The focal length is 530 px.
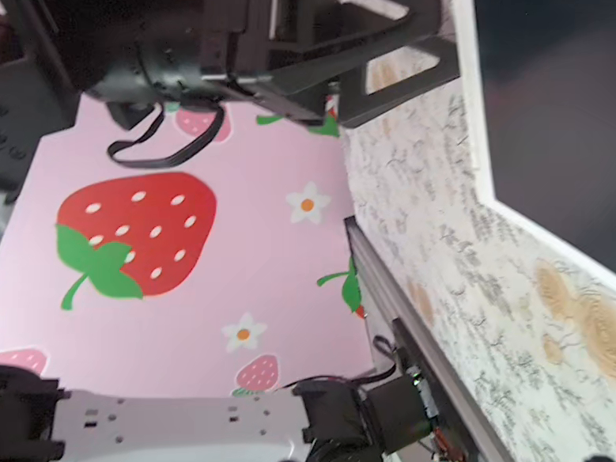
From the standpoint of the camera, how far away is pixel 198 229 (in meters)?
0.76

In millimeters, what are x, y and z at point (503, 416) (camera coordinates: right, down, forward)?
(150, 132, 392)

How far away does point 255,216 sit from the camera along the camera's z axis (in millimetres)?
767

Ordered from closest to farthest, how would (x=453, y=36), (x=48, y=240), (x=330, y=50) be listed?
(x=330, y=50)
(x=453, y=36)
(x=48, y=240)

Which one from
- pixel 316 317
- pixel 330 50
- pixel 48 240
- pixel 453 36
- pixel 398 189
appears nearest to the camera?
pixel 330 50

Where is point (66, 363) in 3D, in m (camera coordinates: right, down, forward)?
(-0.295, 0.155, 0.795)

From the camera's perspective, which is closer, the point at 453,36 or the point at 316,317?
the point at 453,36

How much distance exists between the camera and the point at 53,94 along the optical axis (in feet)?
0.96

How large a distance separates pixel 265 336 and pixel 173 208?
0.771 ft

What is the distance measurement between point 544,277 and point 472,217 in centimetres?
7.9

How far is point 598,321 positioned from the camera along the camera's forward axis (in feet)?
0.72

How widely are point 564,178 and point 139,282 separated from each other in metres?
0.65

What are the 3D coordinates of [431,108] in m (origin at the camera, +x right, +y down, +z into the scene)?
(0.082, -0.076, 0.341)

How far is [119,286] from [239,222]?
163 millimetres

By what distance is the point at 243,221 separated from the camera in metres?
0.77

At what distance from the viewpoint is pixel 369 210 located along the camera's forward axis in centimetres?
63.6

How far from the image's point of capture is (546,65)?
19.7 cm

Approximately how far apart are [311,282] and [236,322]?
116 millimetres

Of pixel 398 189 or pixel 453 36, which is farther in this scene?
pixel 398 189

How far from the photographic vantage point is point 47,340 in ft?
2.54

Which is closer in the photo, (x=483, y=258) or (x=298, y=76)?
(x=298, y=76)

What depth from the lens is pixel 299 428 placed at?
493mm

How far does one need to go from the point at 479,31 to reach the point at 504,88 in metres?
0.03
